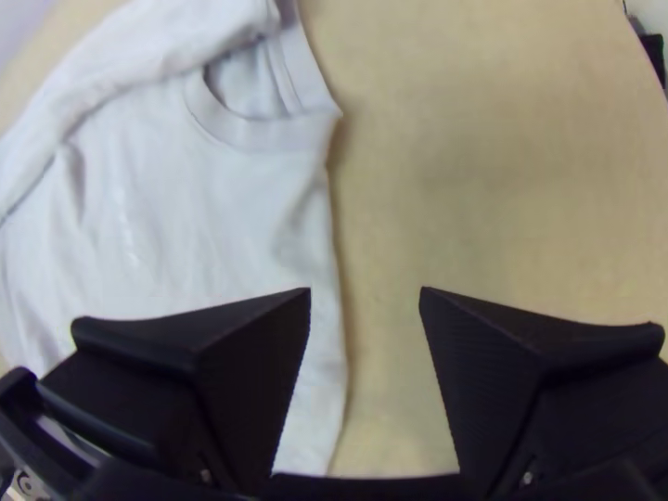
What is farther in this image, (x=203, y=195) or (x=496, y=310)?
(x=203, y=195)

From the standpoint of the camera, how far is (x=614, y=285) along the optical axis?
156 millimetres

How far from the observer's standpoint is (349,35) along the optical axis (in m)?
0.17

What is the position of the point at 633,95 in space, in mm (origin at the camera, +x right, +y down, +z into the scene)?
(226, -112, 138)

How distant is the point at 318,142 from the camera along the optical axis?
17.7 centimetres

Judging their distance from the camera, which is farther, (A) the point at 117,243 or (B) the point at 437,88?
(A) the point at 117,243

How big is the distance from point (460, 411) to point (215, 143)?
0.19m

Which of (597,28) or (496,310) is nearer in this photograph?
(496,310)

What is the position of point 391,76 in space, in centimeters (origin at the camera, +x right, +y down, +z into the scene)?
(3.3, -10.3, 16.7)

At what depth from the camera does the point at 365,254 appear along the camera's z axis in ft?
0.59

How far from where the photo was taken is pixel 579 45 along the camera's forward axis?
14.2cm

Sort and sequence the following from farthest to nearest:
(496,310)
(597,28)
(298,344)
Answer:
(597,28) → (298,344) → (496,310)

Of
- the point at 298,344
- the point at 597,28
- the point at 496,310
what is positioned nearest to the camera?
the point at 496,310

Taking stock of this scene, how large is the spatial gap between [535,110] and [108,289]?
33.6 centimetres

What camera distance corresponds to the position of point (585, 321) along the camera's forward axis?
0.16 m

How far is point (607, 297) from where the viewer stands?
158mm

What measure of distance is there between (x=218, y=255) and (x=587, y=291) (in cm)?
24.1

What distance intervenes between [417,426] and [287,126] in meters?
0.21

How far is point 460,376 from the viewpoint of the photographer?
0.246 ft

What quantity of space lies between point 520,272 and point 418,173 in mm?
86

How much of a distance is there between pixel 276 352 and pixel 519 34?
22.9 centimetres

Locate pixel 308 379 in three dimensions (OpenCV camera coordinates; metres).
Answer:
(-0.018, 0.082, 0.190)

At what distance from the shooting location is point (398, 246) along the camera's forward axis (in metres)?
0.18
